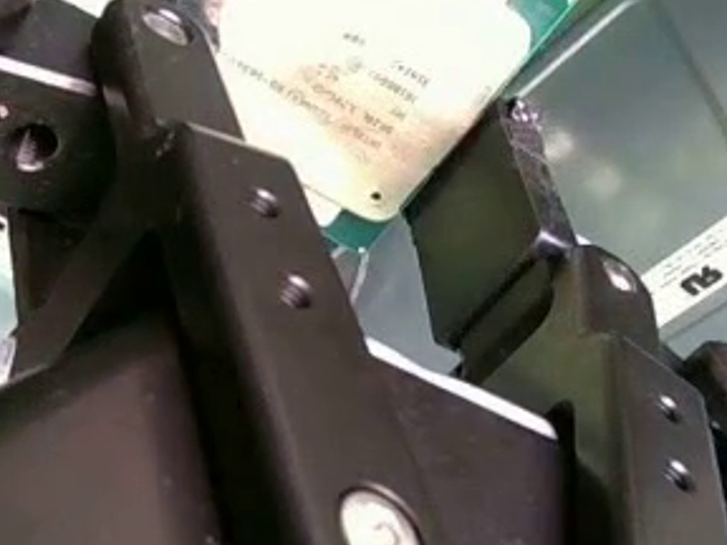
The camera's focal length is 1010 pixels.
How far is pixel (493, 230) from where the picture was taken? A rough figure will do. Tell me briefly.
The range from the camera to pixel (493, 230) is 6 inches.

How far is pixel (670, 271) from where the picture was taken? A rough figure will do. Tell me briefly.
The range from the camera to pixel (670, 271) is 9 inches.

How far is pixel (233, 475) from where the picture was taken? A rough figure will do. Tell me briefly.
The range from the camera to pixel (233, 475) is 3 inches.

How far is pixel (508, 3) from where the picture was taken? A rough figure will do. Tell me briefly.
The range from the camera to pixel (508, 3) is 6 inches.

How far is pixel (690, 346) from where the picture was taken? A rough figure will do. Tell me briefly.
The range from the camera to pixel (690, 346) is 9 inches.

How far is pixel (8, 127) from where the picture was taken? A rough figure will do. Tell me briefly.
The range from the camera to pixel (8, 127) is 4 inches.

